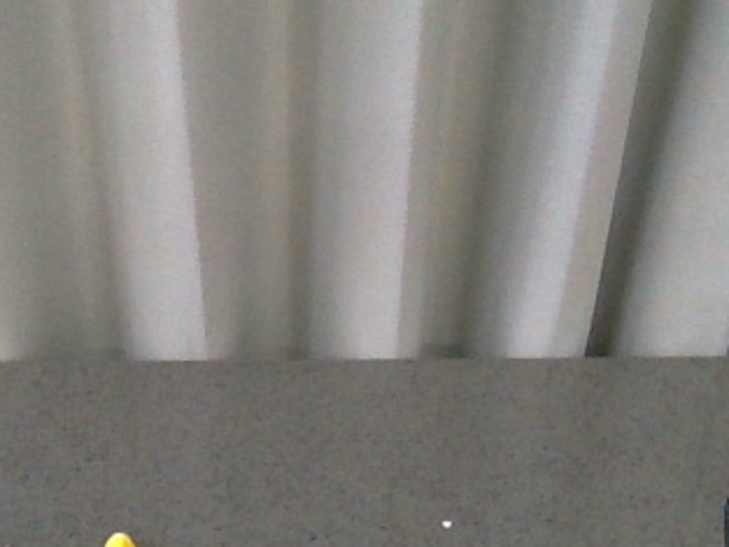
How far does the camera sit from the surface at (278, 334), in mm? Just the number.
719
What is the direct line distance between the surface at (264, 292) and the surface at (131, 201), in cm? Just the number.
12.5
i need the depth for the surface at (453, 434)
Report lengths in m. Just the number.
0.607
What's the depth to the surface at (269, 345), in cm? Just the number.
72.0
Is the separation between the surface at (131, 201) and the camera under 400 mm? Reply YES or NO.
NO.
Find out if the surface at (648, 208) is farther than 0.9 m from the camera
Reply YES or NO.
NO.
